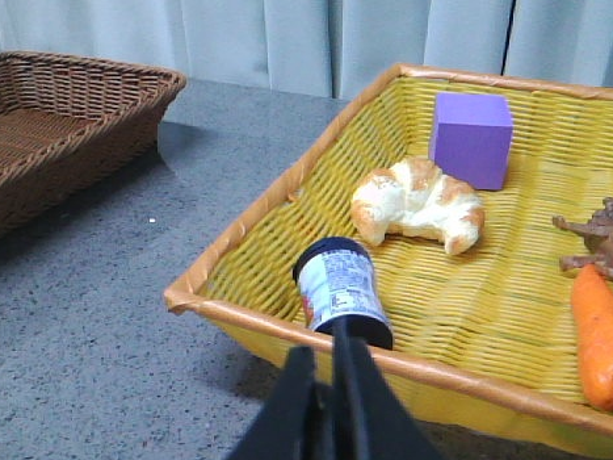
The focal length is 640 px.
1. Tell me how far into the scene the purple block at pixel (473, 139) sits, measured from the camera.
0.515 m.
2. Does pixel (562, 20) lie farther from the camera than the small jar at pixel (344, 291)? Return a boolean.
True
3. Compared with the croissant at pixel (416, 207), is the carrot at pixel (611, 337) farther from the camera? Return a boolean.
False
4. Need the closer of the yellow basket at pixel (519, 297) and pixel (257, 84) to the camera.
The yellow basket at pixel (519, 297).
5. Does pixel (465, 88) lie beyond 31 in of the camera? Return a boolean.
False
